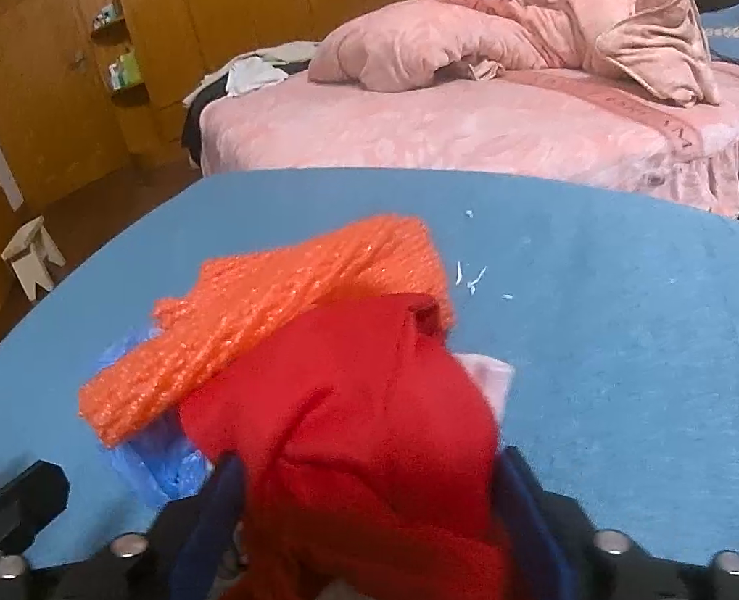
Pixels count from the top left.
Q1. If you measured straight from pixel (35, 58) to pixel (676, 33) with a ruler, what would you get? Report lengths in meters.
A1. roughly 3.666 m

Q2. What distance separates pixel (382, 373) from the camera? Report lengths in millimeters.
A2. roughly 113 mm

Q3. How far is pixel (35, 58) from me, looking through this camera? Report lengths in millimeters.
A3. roughly 2216 mm

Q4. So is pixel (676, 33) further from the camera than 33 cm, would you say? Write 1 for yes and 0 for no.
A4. 1

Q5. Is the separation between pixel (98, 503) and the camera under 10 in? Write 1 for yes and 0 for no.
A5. 1

